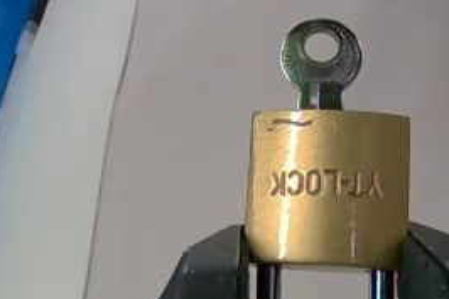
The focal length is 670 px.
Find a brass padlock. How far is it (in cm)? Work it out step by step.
Position in the image: (328, 168)
Edge pixels: (247, 203), (407, 213)
Apparent size = √((407 − 247)² + (213 − 203)²) = 160 px
True size ≈ 2.4 cm
Distance from the camera = focal length × true size ÷ apparent size = 670 × 2.4 ÷ 160 = 10.1 cm
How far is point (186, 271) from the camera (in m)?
0.086
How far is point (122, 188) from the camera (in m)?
0.315
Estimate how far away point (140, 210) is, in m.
0.295
